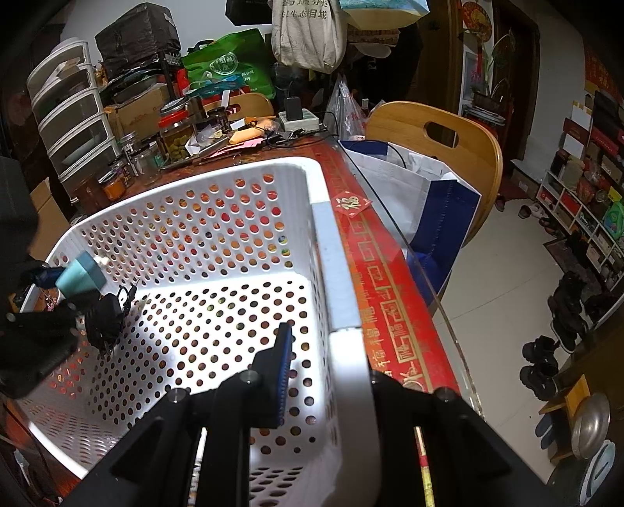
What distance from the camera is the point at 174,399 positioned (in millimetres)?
67

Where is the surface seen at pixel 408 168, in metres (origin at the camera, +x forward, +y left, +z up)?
(0.530, -0.248, 0.251)

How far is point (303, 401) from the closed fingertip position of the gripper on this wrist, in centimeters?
8.5

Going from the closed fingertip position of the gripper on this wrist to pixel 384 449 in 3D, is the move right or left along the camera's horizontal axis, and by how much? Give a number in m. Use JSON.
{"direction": "right", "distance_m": 0.020}

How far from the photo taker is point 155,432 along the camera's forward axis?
52 mm

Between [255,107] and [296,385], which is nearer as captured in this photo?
[296,385]

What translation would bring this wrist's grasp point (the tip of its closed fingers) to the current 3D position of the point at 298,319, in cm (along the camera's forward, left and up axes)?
(8.7, 1.1, -1.1)

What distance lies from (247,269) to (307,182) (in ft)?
0.423

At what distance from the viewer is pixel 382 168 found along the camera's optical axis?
44.1 centimetres

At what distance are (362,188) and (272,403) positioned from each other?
36.8 cm

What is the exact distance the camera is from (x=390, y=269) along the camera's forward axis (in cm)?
26.2

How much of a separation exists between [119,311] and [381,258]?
1.021 ft

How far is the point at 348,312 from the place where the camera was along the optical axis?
8.6 cm

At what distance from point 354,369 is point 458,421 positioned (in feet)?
0.141

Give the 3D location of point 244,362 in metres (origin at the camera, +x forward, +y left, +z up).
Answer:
(0.195, 0.057, -0.083)

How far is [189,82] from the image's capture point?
2.706 feet

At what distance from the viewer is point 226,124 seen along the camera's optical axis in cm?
59.2

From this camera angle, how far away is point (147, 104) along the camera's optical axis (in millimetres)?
700

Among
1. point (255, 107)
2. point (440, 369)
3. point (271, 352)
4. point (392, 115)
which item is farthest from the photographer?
point (255, 107)

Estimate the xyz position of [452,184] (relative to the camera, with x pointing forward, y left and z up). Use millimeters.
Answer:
(397, -286, 167)

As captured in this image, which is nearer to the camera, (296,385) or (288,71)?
(296,385)

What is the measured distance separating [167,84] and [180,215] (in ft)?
3.633

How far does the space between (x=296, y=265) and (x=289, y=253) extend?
15 millimetres

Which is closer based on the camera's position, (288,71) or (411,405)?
(411,405)

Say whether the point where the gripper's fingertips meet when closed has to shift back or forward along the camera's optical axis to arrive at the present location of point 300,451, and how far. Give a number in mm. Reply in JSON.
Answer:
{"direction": "forward", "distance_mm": 21}

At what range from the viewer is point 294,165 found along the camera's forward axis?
6.63 inches

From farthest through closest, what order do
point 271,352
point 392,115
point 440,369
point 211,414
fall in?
point 392,115 → point 440,369 → point 271,352 → point 211,414
